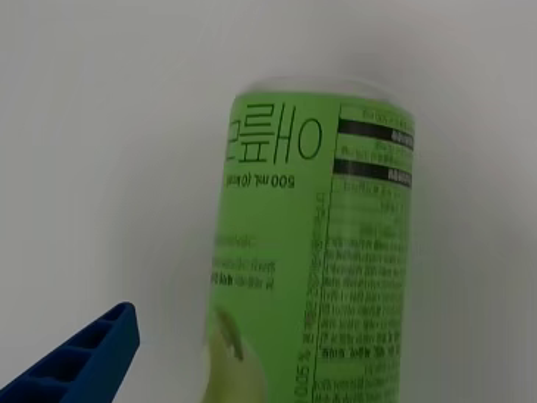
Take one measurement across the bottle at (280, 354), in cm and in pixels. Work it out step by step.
Real size ≈ 5.8 cm
Endpoints: (206, 350), (399, 363)
Apparent size = √((399 - 206)² + (363 - 350)²) = 193 px
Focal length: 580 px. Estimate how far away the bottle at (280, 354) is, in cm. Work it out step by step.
Distance = focal length × real size / apparent size = 580 × 5.8 / 193 = 17.4 cm
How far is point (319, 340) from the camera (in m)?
0.159
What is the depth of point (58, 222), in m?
0.245
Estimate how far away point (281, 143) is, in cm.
17.1
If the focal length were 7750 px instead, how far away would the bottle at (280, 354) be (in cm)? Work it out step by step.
Distance = focal length × real size / apparent size = 7750 × 5.8 / 193 = 232.9 cm
